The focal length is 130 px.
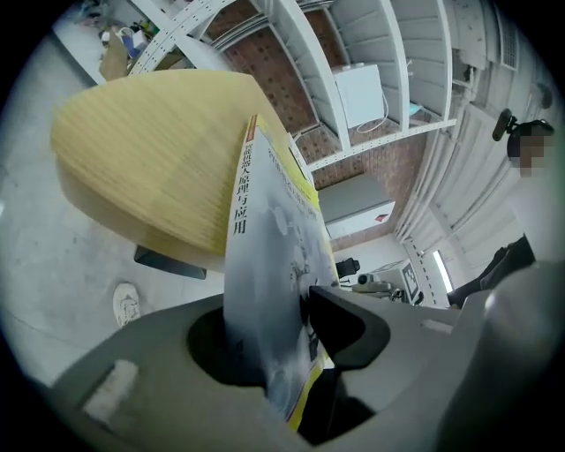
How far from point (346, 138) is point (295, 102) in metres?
0.686

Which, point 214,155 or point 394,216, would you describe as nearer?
point 214,155

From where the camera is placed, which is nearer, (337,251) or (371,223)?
(371,223)

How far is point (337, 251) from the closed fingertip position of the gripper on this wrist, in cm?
442.7

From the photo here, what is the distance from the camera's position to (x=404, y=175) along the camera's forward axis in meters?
1.644

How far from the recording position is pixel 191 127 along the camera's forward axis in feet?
0.221

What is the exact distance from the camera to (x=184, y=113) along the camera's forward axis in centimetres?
6.2

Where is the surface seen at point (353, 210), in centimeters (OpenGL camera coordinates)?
(76.9, 11.7, -138.2)

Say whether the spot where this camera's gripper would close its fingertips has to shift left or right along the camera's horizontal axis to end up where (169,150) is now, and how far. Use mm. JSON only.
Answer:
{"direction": "left", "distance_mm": 68}

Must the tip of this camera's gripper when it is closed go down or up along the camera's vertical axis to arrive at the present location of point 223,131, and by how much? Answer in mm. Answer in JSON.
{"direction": "up", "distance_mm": 134}

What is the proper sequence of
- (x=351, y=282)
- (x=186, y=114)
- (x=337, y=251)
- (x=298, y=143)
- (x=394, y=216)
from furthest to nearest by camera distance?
(x=337, y=251) → (x=351, y=282) → (x=394, y=216) → (x=298, y=143) → (x=186, y=114)

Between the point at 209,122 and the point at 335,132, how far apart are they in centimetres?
97.4

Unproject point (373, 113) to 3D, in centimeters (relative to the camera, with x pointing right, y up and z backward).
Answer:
(47.9, 57.8, -51.4)

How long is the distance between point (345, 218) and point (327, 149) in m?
0.790

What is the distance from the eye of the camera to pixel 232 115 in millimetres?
125

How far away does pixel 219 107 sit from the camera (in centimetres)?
10.3

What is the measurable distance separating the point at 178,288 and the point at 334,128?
4.463ft

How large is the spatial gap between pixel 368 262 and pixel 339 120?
4075 mm

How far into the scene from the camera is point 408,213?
2312 mm

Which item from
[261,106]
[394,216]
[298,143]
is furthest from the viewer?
[394,216]

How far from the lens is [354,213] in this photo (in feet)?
4.476

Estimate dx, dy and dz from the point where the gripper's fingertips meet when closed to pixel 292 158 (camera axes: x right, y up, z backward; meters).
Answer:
(0.017, 0.247, -0.277)

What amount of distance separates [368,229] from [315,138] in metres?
2.809

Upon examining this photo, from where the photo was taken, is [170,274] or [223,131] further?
[170,274]

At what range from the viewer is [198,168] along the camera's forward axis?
0.068m

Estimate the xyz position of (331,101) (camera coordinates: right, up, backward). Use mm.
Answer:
(216, 549, -470)

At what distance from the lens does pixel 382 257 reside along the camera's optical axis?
3.339 meters
